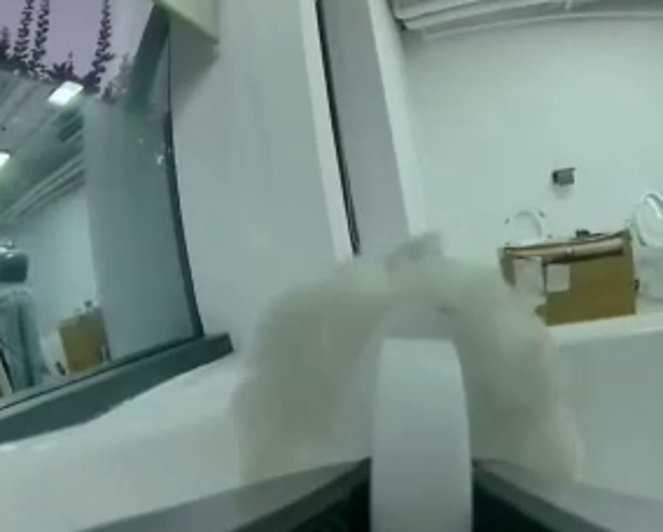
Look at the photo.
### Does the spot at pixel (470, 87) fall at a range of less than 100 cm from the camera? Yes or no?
No

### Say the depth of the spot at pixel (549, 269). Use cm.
104.7 cm

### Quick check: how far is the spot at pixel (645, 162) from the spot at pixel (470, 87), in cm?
157.5 cm

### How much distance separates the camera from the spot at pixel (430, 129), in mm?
2718 mm

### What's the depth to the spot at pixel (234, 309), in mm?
746 mm

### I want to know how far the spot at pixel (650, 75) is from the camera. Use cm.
198.7 cm

